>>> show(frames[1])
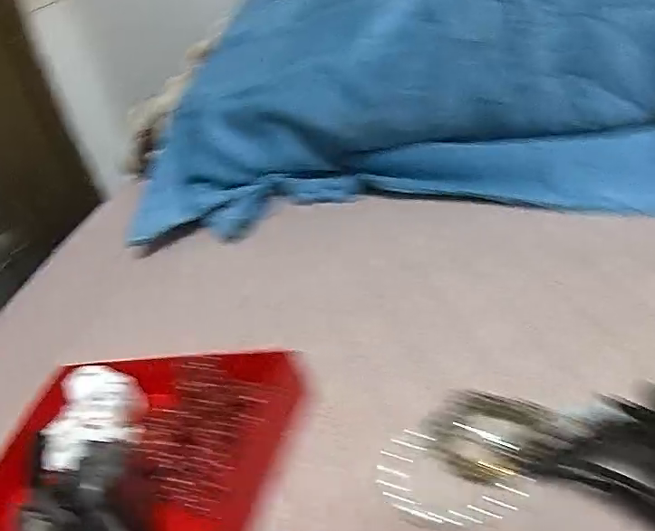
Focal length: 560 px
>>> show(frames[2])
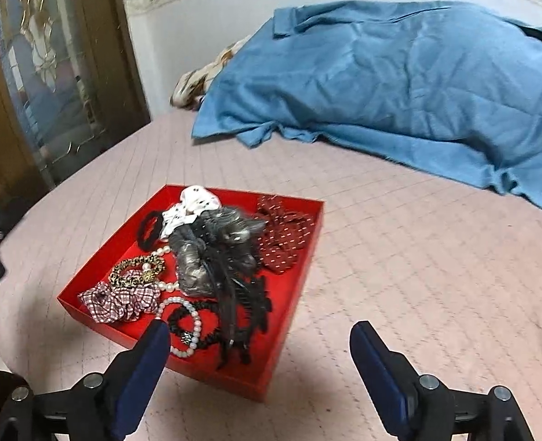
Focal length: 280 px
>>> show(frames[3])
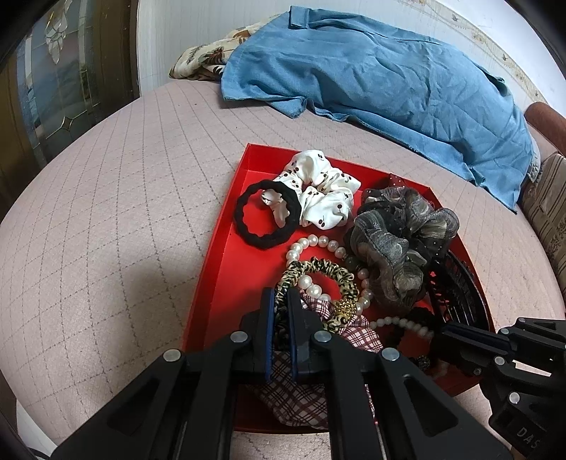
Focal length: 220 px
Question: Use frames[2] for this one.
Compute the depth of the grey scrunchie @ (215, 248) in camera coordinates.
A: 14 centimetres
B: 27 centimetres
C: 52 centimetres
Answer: B

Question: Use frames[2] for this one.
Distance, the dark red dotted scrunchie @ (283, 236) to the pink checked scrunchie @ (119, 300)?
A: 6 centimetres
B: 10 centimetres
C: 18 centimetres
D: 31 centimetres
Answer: C

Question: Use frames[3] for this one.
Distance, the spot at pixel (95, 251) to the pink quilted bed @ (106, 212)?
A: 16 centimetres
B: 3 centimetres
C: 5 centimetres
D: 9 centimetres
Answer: C

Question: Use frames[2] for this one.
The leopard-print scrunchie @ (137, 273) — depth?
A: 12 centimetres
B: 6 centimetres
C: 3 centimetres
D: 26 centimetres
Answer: D

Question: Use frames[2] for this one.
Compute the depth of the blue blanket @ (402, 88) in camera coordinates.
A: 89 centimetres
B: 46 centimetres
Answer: B

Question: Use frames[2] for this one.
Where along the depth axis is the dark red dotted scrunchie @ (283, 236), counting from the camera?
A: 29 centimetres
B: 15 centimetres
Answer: A

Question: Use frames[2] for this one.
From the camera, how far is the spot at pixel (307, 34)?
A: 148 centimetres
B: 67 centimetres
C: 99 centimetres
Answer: B

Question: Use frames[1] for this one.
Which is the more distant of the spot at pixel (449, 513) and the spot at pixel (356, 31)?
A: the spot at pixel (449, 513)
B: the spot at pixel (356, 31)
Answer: B

